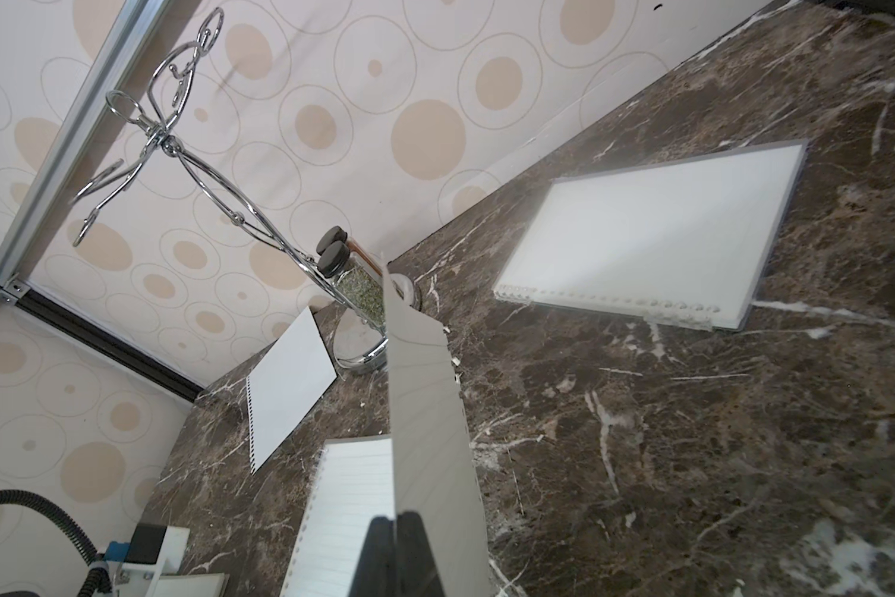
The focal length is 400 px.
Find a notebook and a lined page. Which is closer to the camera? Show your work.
Notebook: at (649, 241), depth ≈ 32.9 cm
Lined page: at (352, 494), depth ≈ 39.9 cm
Comparison: 32.9 < 39.9
Closer to the camera: notebook
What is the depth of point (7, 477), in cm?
66.7
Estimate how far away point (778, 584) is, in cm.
18.4
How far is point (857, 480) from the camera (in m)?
0.186
